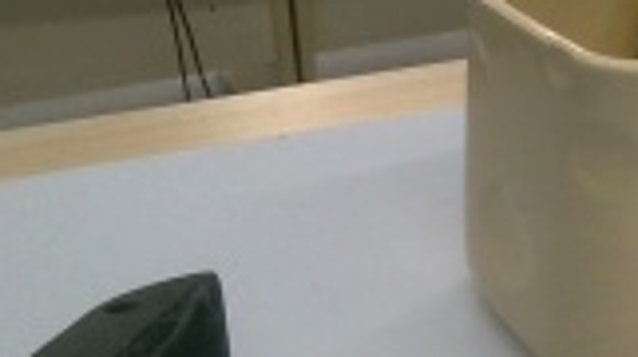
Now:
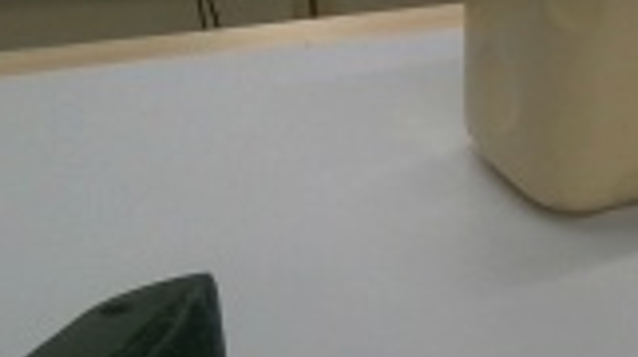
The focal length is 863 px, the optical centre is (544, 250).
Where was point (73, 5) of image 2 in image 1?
[41, 26]
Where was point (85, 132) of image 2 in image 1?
[23, 273]
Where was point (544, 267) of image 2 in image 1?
out of view
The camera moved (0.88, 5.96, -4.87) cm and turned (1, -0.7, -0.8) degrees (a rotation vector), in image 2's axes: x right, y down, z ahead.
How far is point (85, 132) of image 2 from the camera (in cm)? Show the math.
Match in image 1: (23, 273)
Lens distortion: small
With the camera's turn undone = (23, 273) rotated by (-1, 0.7, 0.8) degrees = (37, 281)
Parallax in y = 281 - 132 = 149 px
Pixels from centre = 281 - 250 = 31 px
Depth = (focal length * move down - pixels from centre * move ahead) / parallax = (863 * 5.96 - 31 * (-4.87)) / 149 = (5143.48 - (-150.97)) / 149 = 5294.45 / 149 = 35.5 cm
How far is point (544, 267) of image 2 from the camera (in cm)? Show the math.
Match in image 1: out of view, so can't triangulate
Estimated depth ~ 29.3 cm
